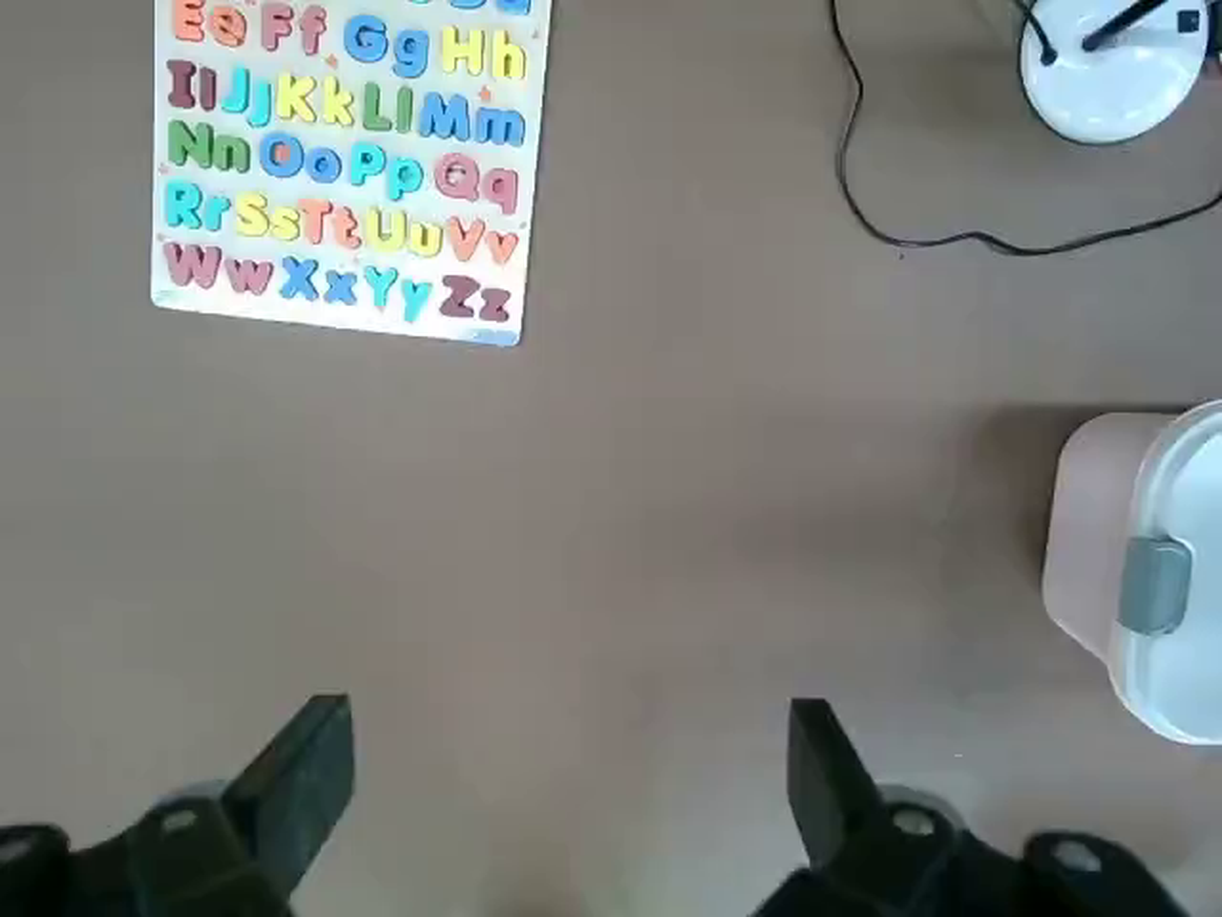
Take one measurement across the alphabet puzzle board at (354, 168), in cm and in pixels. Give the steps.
Real size ≈ 29.9 cm
Opposite edges: (155, 163), (535, 173)
Apparent size = sqrt((535 - 155)^2 + (173 - 163)^2) = 380 px
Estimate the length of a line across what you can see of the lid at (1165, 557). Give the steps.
Real size ≈ 21.7 cm
Opposite edges: (1165, 430), (1165, 734)
Apparent size = 734 - 430 = 304 px
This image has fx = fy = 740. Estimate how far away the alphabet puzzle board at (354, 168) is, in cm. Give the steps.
Depth = focal length * real size / apparent size = 740 * 29.9 / 380 = 58.2 cm
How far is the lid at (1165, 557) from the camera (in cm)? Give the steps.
Depth = focal length * real size / apparent size = 740 * 21.7 / 304 = 52.8 cm
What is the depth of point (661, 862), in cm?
69.7
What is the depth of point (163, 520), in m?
0.630
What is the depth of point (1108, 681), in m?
0.670
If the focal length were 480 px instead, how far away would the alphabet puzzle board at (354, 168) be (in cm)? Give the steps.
Depth = focal length * real size / apparent size = 480 * 29.9 / 380 = 37.8 cm
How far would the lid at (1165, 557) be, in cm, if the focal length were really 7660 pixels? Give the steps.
Depth = focal length * real size / apparent size = 7660 * 21.7 / 304 = 546.8 cm
